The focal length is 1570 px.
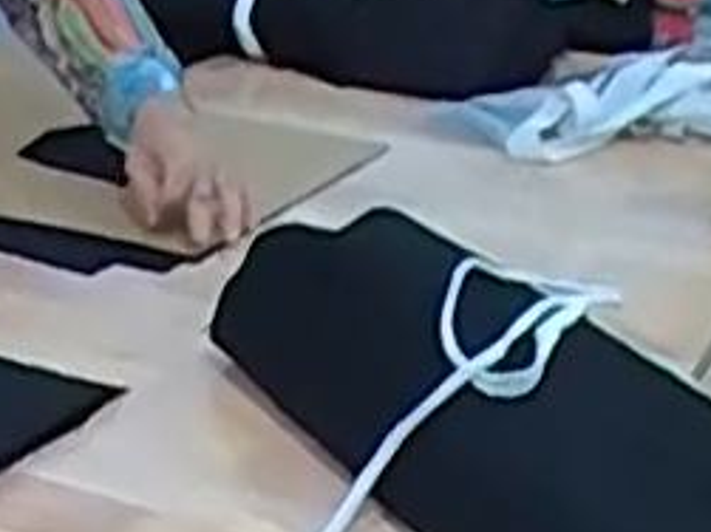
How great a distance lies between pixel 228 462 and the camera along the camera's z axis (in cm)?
87.1

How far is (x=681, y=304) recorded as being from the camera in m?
1.133

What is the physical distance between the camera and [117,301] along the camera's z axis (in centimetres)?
101.5

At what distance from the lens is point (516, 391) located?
797 mm

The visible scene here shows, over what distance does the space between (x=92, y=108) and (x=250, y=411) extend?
0.404 m

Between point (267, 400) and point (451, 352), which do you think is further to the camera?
point (267, 400)

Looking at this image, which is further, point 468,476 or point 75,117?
point 75,117

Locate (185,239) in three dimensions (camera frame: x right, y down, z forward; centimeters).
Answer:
(-11.8, -1.9, 109.7)

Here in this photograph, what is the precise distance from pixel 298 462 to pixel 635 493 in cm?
19.7

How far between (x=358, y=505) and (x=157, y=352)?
22.1 cm

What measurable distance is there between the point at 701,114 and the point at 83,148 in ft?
1.753

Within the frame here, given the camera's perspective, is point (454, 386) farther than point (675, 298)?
No

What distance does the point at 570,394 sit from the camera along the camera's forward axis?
0.819 m

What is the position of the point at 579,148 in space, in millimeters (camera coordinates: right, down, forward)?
(189, -99, 1325)

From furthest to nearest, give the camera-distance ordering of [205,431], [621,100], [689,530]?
[621,100], [205,431], [689,530]

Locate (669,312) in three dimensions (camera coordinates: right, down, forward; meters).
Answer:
(0.227, 0.034, 1.139)

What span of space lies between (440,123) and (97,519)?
0.640m

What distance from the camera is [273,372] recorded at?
916 mm

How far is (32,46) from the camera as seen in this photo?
4.220 feet

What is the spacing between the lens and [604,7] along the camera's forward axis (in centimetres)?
155.8

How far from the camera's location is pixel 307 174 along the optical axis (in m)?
1.436

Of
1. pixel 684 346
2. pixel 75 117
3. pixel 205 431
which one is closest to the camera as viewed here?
pixel 205 431

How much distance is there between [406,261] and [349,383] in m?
0.076
